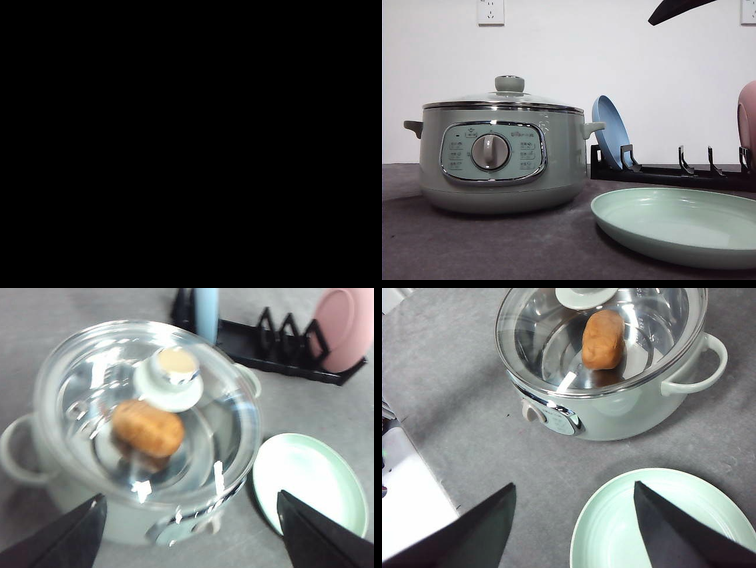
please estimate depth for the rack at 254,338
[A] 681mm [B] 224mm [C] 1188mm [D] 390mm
A
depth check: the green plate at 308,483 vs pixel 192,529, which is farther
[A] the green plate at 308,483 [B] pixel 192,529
A
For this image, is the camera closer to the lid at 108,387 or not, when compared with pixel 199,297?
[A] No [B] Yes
B
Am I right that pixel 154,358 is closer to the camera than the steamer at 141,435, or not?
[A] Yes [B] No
A
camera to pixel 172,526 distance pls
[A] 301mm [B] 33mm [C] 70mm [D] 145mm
A
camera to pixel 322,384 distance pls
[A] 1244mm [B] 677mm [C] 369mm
B
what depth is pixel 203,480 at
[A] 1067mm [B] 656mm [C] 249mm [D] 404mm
D
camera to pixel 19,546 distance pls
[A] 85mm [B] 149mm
A
